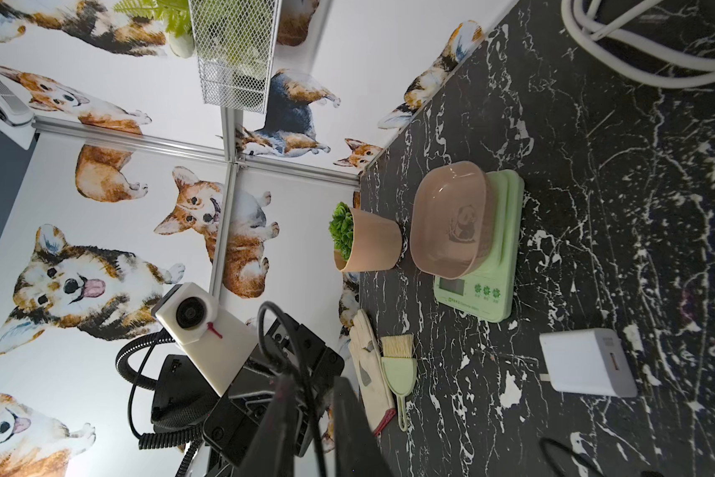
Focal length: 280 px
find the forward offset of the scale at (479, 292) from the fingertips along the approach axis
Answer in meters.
0.241
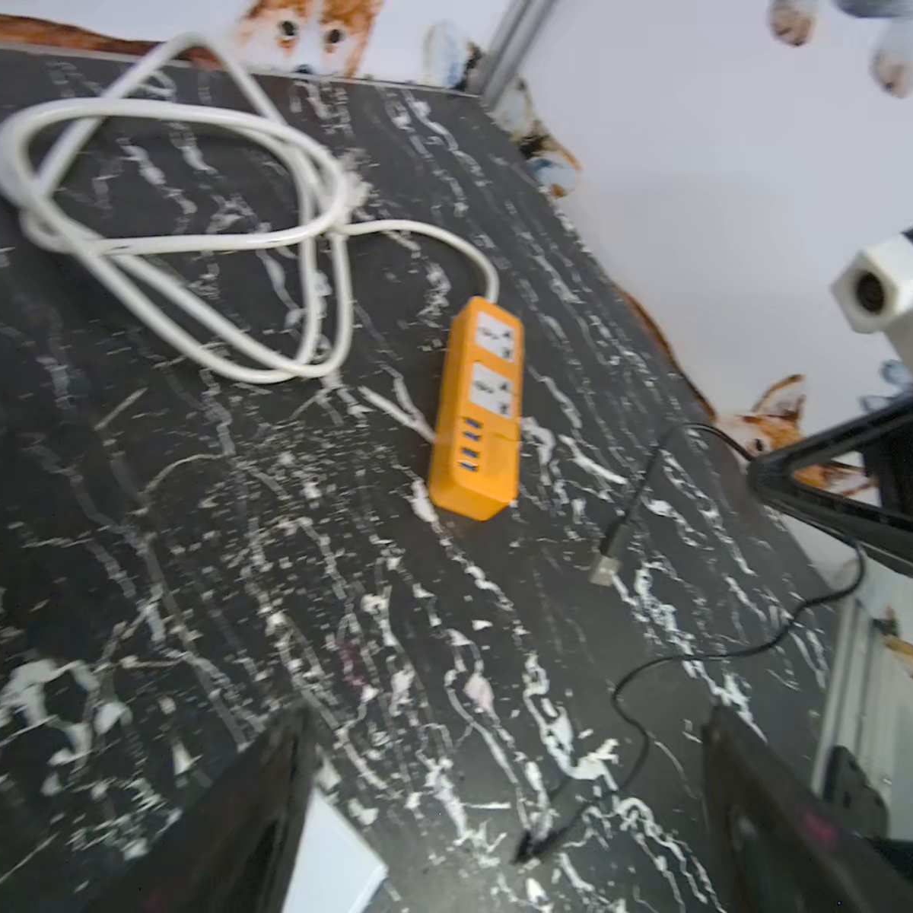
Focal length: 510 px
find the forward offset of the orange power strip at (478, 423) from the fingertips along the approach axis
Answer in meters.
0.248
